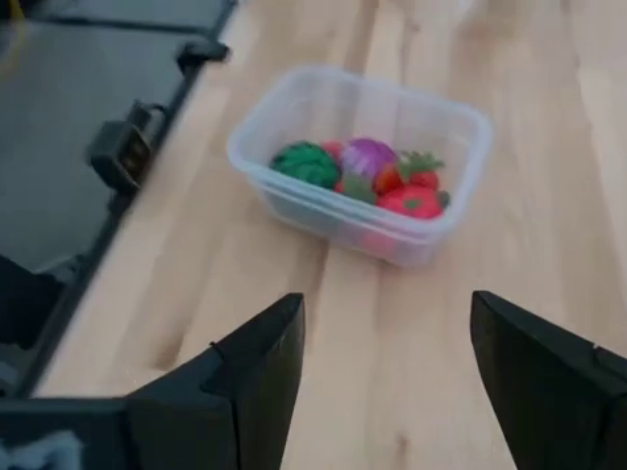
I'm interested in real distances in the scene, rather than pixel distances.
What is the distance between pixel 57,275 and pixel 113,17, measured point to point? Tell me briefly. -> I'd say 146.1 cm.
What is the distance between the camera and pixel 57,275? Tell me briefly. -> Roughly 123.2 cm.
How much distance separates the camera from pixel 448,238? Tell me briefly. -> Roughly 34.3 cm.
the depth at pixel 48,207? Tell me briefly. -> It's about 145.5 cm away.
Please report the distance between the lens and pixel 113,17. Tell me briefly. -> Looks like 209.8 cm.
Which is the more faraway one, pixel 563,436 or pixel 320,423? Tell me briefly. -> Pixel 320,423 is further.
